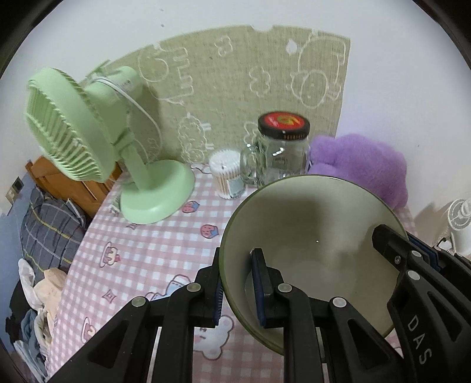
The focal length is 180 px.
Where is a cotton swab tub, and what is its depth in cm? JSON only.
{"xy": [227, 174], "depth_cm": 27.7}
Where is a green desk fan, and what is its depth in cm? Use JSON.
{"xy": [88, 147], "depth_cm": 13.3}
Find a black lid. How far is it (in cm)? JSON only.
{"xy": [283, 122], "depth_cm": 21.4}
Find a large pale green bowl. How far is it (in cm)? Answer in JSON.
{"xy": [312, 236], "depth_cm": 14.7}
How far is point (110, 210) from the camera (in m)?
0.33
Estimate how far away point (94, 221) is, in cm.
31.4
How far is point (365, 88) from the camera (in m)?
0.20
